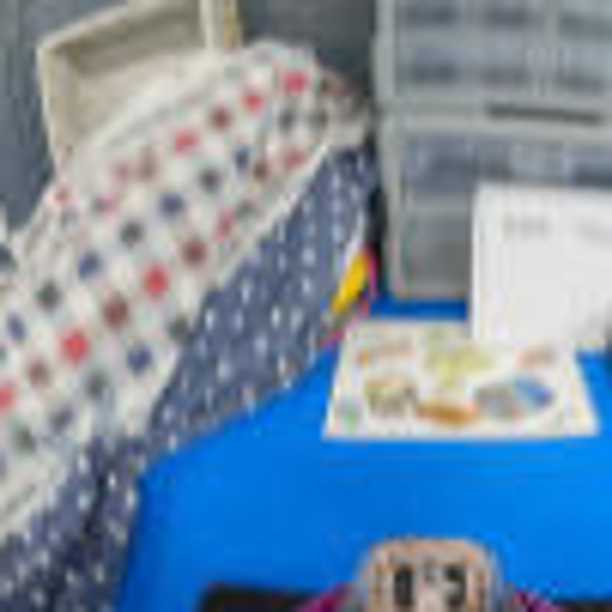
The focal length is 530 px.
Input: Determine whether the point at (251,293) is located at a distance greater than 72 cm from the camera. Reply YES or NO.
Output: NO
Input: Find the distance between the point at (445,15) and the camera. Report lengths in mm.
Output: Maybe 386 mm.
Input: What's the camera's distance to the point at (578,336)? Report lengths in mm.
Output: 429 mm, roughly.
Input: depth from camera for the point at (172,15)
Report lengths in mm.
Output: Depth: 560 mm.
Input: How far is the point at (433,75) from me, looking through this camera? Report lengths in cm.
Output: 41.7 cm.
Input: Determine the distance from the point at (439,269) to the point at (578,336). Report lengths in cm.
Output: Estimated: 14.9 cm.
